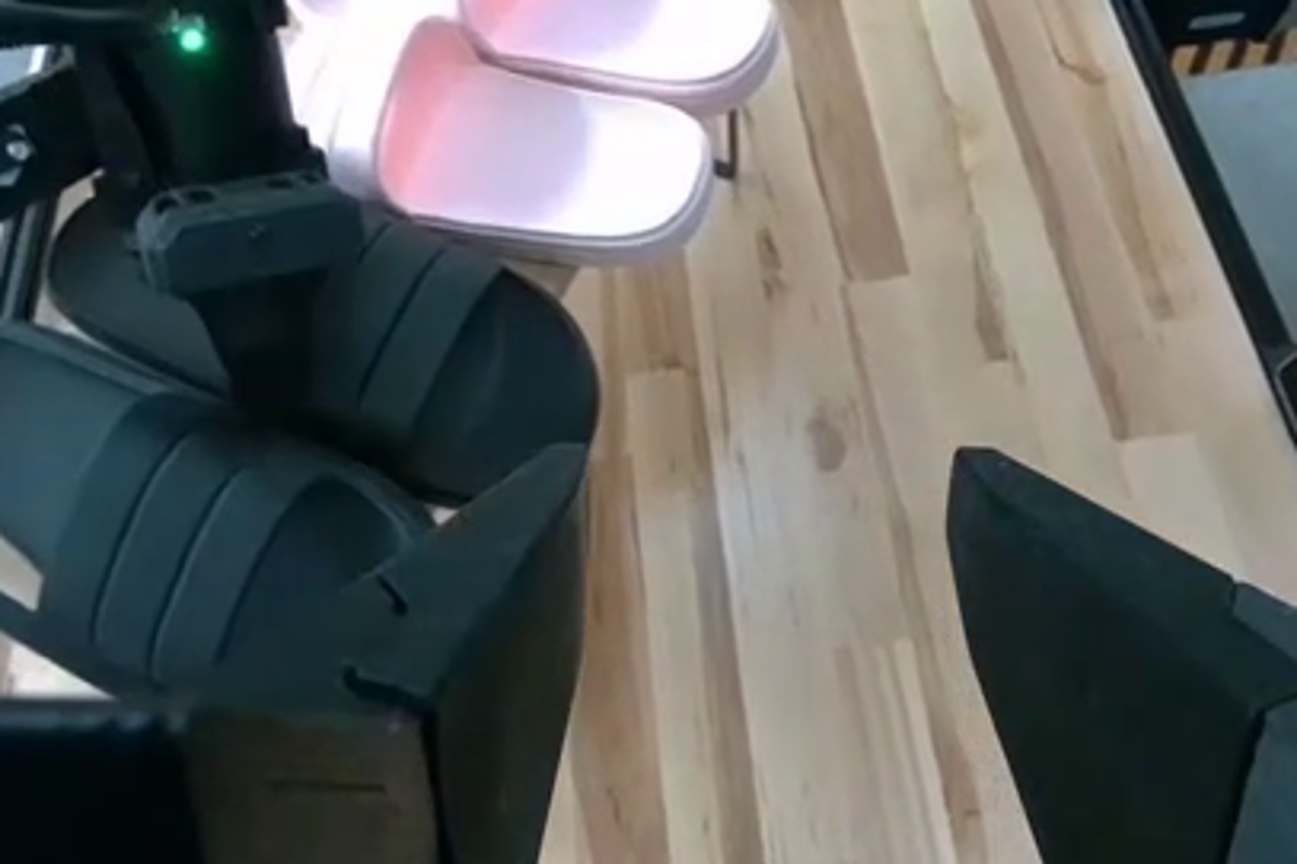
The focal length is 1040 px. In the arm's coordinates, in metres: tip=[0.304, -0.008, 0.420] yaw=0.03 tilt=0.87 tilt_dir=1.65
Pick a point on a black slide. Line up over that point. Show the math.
Black slide: at (450, 349)
Where the gripper would land: (782, 823)
Error right in the image ≈ -0.120 m
Error up in the image ≈ 0.150 m
Image right, in the arm's axes = (cos(yaw), sin(yaw)) = (cos(0.03), sin(0.03)) = (1.000, 0.030)
Image up, in the arm's axes = (-sin(yaw), cos(yaw)) = (-0.030, 1.000)
Move = error right * image right + error up * image up = -0.120 * (1.000, 0.030) + 0.150 * (-0.030, 1.000) = (-0.124, 0.146) m
Goal = tip + move = (0.304, -0.008) + (-0.124, 0.146) = (0.180, 0.138) m
Distance to move = sqrt((-0.124)^2 + 0.146^2) = 0.192 m
Lined up before the move (within 0.02 m)? 0.192 >= 0.02, so no
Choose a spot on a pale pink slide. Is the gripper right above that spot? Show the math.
Pale pink slide: at (578, 11)
Where the gripper would land: (782, 823)
Error right in the image ≈ -0.084 m
Error up in the image ≈ 0.346 m
Image right, in the arm's axes = (cos(yaw), sin(yaw)) = (cos(0.03), sin(0.03)) = (1.000, 0.030)
Image up, in the arm's axes = (-sin(yaw), cos(yaw)) = (-0.030, 1.000)
Move = error right * image right + error up * image up = -0.084 * (1.000, 0.030) + 0.346 * (-0.030, 1.000) = (-0.094, 0.343) m
Goal = tip + move = (0.304, -0.008) + (-0.094, 0.343) = (0.210, 0.335) m
Distance to move = sqrt((-0.094)^2 + 0.343^2) = 0.356 m
Lined up (within 0.02 m)? 0.356 >= 0.02, so no
